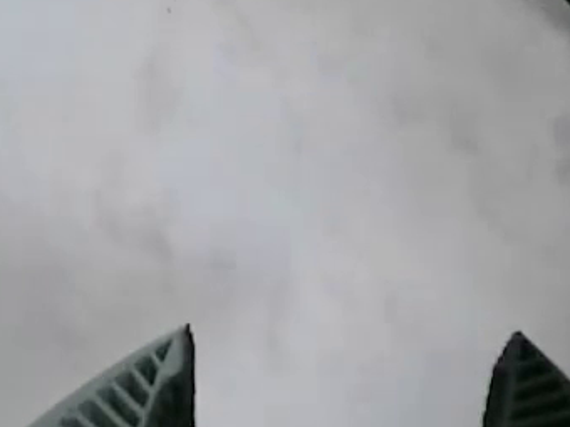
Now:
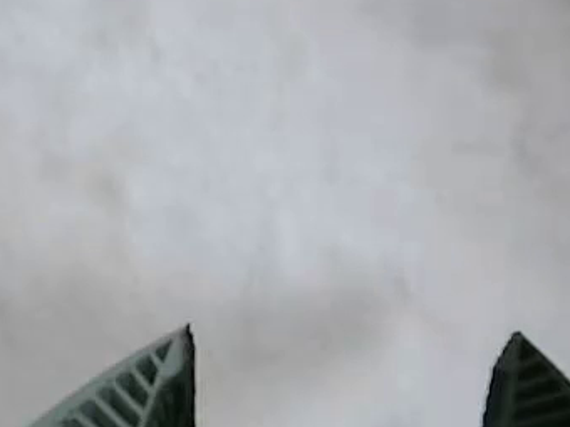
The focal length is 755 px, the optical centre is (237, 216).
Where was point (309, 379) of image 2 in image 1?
[313, 382]
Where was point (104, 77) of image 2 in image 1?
[145, 144]
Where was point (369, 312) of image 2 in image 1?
[360, 328]
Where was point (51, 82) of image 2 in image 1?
[101, 148]
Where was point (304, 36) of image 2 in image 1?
[303, 110]
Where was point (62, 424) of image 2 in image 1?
on the gripper
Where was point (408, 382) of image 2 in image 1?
[391, 383]
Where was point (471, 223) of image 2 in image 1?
[438, 257]
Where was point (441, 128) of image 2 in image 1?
[413, 182]
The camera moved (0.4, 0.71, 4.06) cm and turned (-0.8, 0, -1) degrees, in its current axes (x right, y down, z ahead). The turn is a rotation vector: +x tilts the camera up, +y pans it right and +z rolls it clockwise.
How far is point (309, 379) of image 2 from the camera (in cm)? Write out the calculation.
Same point in image 1: (313, 382)
Lens distortion: small
With the camera's turn undone = (313, 382) rotated by (0.8, 0, 1) degrees = (310, 372)
Shift in y = 372 − 379 = -7 px, too small to triangulate
Depth ≈ 15.4 cm
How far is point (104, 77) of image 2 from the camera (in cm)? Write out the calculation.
Same point in image 1: (145, 144)
Lens distortion: small
With the camera's turn undone = (145, 144) rotated by (0.8, 0, 1) degrees = (146, 132)
Shift in y = 132 − 77 = 55 px
Pixels from centre = 132 − 216 = -84 px
Depth = (focal length × move down − pixels from centre × move ahead) / shift = (755 × 0.71 − (-84) × 4.06) / 55 = (536.05 − (-341.04)) / 55 = 877.09 / 55 = 15.9 cm
